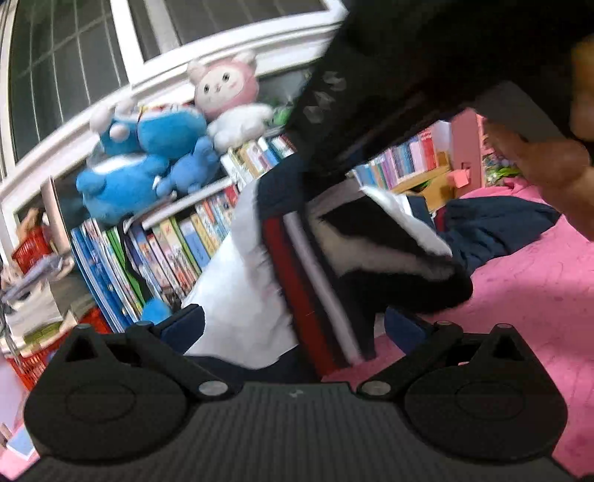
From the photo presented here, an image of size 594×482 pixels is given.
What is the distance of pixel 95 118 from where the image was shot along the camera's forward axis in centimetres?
39.4

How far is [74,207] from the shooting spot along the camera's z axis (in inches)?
18.33

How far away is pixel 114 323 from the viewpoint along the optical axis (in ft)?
1.451

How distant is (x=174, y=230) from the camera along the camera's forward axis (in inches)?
19.97

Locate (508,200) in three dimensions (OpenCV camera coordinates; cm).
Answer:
(37.8, -7.2, 38.7)

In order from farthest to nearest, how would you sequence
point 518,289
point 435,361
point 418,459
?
1. point 518,289
2. point 435,361
3. point 418,459

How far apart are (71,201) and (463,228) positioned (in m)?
0.763

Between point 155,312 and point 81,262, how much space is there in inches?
7.16

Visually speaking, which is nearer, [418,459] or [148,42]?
[418,459]

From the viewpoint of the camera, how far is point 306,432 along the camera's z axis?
4.5 cm

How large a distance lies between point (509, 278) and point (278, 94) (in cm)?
67.3

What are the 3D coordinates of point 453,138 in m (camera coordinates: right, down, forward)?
(0.367, -0.238, 0.546)

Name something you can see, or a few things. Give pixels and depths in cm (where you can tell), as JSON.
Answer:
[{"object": "pink bedspread", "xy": [538, 297]}, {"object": "dark navy garment", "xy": [498, 226], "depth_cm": 34.0}]

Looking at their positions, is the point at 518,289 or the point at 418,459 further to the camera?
the point at 518,289

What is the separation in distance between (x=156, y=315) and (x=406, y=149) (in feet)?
2.134

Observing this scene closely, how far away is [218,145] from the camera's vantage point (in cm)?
54.9

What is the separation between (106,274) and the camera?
43.7 cm

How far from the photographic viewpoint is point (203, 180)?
0.524m
